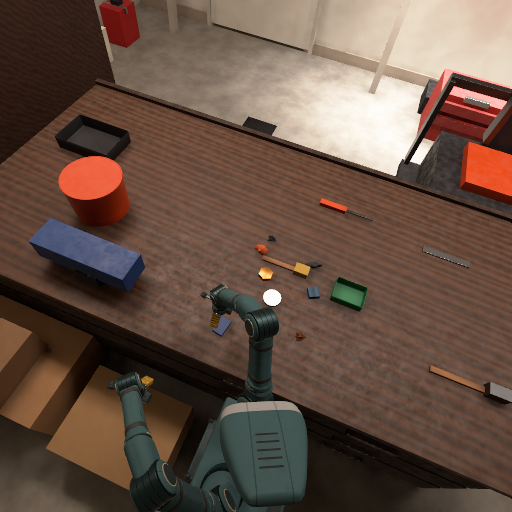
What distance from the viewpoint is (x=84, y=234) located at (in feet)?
5.799

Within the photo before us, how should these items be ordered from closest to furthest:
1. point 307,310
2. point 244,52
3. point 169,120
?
point 307,310 < point 169,120 < point 244,52

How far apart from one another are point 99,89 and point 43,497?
272.6 cm

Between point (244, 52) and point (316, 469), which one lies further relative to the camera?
point (244, 52)

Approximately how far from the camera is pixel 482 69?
4.345 metres

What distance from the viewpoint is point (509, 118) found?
8.091ft

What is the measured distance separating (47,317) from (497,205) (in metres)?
2.993

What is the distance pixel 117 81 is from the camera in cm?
417.8

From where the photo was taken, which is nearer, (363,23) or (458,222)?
(458,222)

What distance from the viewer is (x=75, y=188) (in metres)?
1.860

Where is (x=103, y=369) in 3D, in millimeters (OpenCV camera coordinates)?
(-911, 678, 2126)

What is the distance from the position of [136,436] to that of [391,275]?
1.570 metres

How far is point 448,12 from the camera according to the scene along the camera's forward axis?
4.043 m

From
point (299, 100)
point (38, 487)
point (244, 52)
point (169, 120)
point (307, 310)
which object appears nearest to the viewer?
point (307, 310)

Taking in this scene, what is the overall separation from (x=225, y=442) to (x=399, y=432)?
1103mm

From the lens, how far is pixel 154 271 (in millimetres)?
1903

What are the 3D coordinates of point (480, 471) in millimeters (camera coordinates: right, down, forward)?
(956, 918, 1515)

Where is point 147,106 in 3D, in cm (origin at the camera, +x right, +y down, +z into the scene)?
(-80.8, -111.4, 265.1)

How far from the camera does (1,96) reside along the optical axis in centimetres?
233.2

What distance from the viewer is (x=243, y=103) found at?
415.5cm

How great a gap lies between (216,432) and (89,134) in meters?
2.081

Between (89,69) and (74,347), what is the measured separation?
228.2cm
